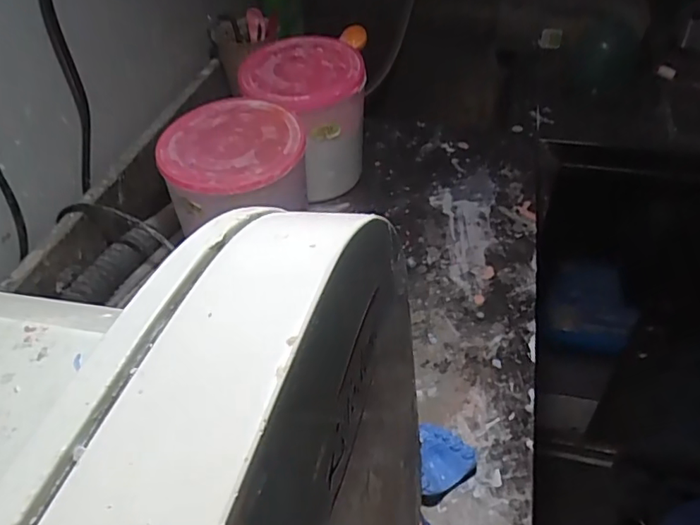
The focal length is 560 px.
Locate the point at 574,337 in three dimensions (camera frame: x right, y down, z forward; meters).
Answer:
(0.500, 0.168, 1.248)

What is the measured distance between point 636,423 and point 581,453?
0.185 meters

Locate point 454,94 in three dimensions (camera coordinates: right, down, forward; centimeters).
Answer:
(25.6, -41.0, 136.7)

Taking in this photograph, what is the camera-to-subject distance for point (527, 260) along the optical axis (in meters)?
0.667

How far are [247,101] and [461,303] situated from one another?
13.27 inches

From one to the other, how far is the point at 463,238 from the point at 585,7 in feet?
1.866

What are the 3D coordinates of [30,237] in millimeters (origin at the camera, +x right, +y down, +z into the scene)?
(-331, -26, 579)

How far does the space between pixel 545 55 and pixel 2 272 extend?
919mm

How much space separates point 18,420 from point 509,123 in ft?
2.791

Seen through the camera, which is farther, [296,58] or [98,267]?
[296,58]

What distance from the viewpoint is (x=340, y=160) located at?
0.740 m

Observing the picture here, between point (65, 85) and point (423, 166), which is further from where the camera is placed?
point (423, 166)

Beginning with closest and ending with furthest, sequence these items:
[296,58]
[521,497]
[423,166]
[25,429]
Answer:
[25,429] < [521,497] < [296,58] < [423,166]

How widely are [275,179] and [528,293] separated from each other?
309 mm

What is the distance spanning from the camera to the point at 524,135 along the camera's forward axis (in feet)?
2.825

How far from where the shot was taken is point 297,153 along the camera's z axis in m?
0.589

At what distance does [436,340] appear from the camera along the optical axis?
0.597 metres

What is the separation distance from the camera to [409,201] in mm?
761

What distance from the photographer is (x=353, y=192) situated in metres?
0.779

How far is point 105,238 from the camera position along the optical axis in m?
0.659

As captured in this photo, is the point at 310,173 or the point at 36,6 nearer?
the point at 36,6

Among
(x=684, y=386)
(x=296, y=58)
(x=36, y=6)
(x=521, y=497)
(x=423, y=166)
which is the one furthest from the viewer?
(x=684, y=386)

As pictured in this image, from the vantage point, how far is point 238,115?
63.2 centimetres
